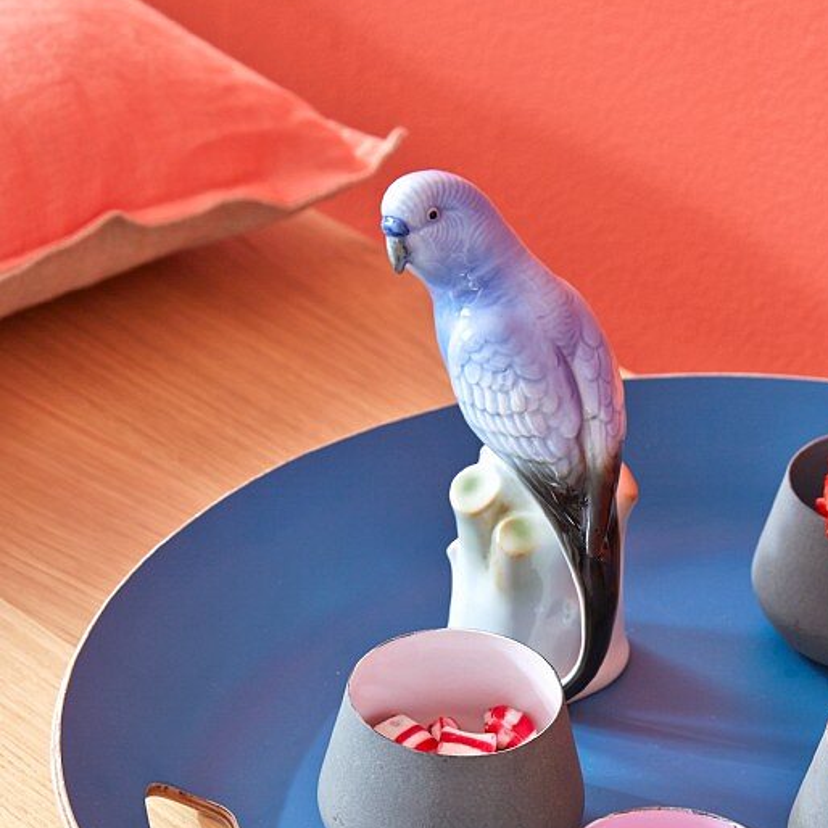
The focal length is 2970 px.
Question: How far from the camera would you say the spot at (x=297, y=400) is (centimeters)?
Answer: Approximately 137.8 centimeters

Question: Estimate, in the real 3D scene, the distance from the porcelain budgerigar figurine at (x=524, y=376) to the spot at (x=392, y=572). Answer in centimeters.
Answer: Approximately 17.2 centimeters

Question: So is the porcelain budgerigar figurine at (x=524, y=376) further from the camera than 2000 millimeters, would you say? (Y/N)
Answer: N

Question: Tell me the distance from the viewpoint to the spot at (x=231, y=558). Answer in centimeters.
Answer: Approximately 118.8 centimeters

